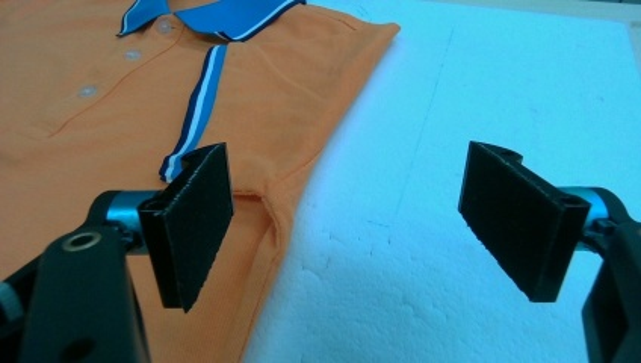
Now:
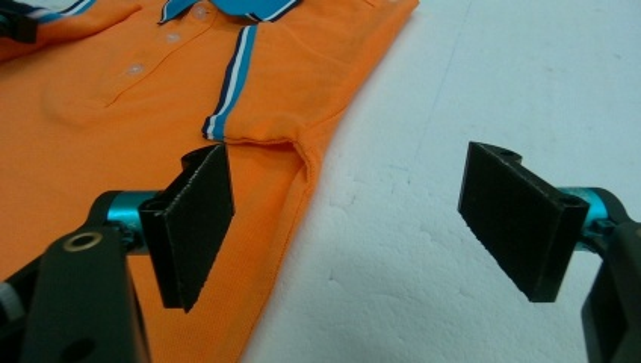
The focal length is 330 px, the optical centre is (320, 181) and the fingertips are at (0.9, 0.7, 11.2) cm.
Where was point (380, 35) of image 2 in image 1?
[359, 66]
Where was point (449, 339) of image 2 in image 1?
out of view
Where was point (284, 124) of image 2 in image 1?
[253, 172]
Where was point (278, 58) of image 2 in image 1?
[249, 86]
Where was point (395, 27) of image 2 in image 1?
[375, 56]
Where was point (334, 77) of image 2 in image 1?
[310, 114]
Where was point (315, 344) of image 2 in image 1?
out of view
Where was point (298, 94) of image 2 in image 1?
[269, 133]
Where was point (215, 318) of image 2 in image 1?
out of view
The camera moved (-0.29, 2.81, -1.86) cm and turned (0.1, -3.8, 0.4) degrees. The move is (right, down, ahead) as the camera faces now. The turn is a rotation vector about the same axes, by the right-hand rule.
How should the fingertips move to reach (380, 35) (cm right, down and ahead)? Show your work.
Match in image 1: (359, 66)
Lens distortion: small
Without the rotation = (359, 66) rotated by (-0.1, 3.8, -0.4) degrees = (381, 65)
Parallax in y = 65 - 35 = 30 px
Pixels from centre = 65 - 181 = -116 px
Depth = (focal length * move down - pixels from centre * move ahead) / parallax = (330 * 2.81 - (-116) * (-1.86)) / 30 = (927.3 - 215.76) / 30 = 711.54 / 30 = 23.7 cm
Right of the camera = (x - centre x) * depth / focal length = (380 - 320) * 23.7 / 330 = 4.3 cm
Down from the camera = (y - centre y) * depth / focal length = (35 - 181) * 23.7 / 330 = -10.5 cm
From the fingertips = (right, down, depth) - fingertips = (4.3, -10.5, 23.7) - (0.9, 0.7, 11.2) = (3.4, -11.2, 12.5) cm
Would the fingertips close on that exact spot? no
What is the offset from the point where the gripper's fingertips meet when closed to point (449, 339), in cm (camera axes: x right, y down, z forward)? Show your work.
Match in image 1: out of view, so can't triangulate
Depth: about 12.2 cm
Right of the camera = (x - centre x) * depth / focal length = (449 - 320) * 12.2 / 330 = 4.8 cm
Down from the camera = (y - centre y) * depth / focal length = (339 - 181) * 12.2 / 330 = 5.8 cm
From the fingertips = (right, down, depth) - fingertips = (4.8, 5.8, 12.2) - (0.9, 0.7, 11.2) = (3.9, 5.1, 1.0) cm
Would the fingertips close on that exact spot? no
